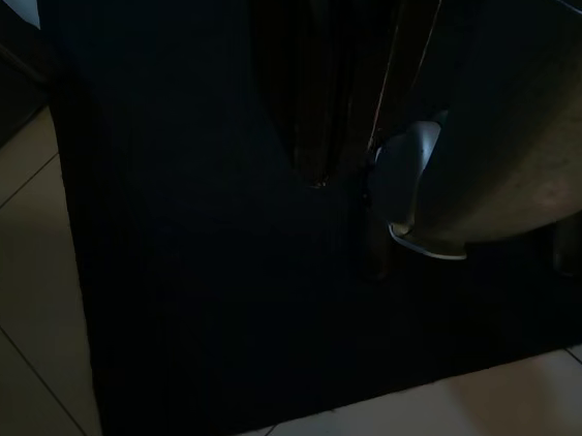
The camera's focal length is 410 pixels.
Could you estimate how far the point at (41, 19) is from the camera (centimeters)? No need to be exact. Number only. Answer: 81
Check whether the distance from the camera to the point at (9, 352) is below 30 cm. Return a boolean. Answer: false
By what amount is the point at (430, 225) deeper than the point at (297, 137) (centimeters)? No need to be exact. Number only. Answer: 21
